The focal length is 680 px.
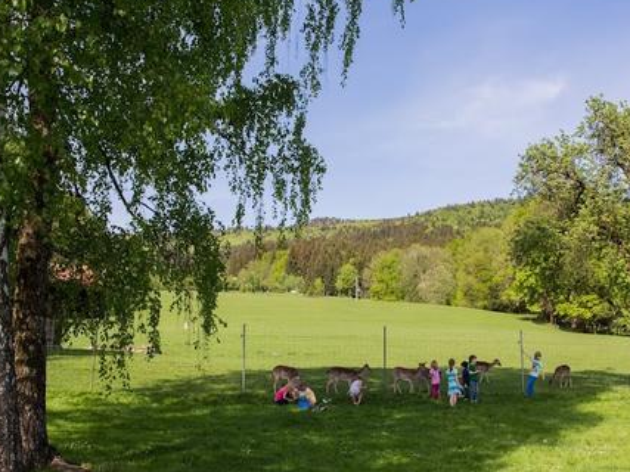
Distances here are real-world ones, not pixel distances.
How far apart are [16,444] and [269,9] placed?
7.94m

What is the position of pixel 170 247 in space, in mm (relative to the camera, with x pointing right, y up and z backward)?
(-2674, -228, -12947)

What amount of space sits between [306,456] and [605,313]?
5833cm

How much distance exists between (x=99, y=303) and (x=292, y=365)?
26289mm

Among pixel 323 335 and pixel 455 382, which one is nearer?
pixel 455 382

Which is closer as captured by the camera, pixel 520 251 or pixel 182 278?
pixel 182 278

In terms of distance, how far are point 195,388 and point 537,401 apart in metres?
13.7

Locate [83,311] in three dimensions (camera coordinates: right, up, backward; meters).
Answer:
(-4.63, -1.55, -13.99)

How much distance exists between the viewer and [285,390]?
77.3 feet

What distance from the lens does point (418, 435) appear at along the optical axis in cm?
1829

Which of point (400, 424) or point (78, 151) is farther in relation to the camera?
point (400, 424)

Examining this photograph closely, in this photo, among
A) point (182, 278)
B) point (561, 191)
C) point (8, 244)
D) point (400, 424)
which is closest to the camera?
point (8, 244)

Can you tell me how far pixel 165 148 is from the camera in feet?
29.8

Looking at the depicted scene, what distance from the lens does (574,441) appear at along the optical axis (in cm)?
1779

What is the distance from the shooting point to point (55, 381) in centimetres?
2870

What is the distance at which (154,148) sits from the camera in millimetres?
8394

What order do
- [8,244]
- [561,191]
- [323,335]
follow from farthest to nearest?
[323,335] → [561,191] → [8,244]

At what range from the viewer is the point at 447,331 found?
7175 cm

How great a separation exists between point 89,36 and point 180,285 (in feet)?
18.6

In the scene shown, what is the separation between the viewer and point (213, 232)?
1324 centimetres

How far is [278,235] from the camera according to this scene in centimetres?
1368

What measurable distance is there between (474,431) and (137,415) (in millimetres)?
10221

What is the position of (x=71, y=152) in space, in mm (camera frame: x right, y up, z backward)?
(-3511, 1186, -10308)
